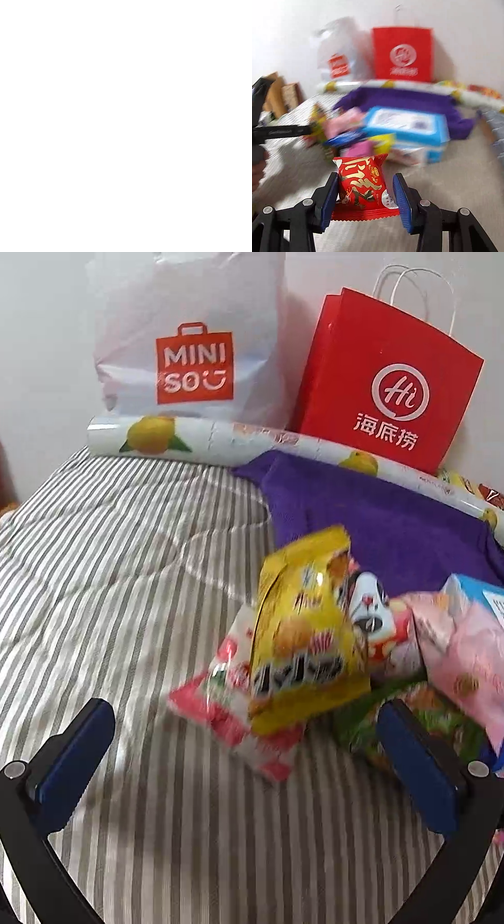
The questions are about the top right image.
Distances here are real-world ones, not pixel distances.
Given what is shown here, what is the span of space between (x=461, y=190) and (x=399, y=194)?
168 mm

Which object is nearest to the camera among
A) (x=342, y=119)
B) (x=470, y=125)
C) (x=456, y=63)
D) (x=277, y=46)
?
(x=342, y=119)

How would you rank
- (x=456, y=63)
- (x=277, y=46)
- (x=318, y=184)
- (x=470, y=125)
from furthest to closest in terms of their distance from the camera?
(x=277, y=46) > (x=456, y=63) > (x=470, y=125) > (x=318, y=184)

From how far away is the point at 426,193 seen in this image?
0.189m

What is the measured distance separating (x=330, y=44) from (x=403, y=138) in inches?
18.99

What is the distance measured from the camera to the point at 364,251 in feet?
0.391

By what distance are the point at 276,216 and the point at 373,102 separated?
440mm

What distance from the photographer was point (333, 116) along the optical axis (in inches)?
12.09

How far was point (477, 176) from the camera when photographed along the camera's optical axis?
0.667 ft

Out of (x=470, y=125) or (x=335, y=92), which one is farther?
(x=335, y=92)

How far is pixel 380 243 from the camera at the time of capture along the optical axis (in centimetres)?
13.0

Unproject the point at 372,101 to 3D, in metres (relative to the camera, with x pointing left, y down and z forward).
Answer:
(0.017, -0.084, 0.472)

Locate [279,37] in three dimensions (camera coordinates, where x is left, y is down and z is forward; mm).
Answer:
(624, -615, 604)

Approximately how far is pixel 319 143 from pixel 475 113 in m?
0.499

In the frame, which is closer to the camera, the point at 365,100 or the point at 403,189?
the point at 403,189

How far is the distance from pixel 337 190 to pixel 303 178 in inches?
6.56

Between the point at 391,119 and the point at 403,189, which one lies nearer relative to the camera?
the point at 403,189

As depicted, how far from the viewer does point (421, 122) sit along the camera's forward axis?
0.251 m

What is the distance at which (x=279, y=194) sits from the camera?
18.4cm

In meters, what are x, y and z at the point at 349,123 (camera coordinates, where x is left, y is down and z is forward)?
(0.049, -0.004, 0.242)

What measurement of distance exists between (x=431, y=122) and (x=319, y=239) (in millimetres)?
269

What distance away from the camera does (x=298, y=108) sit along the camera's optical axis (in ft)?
1.626

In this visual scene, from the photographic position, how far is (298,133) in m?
0.207
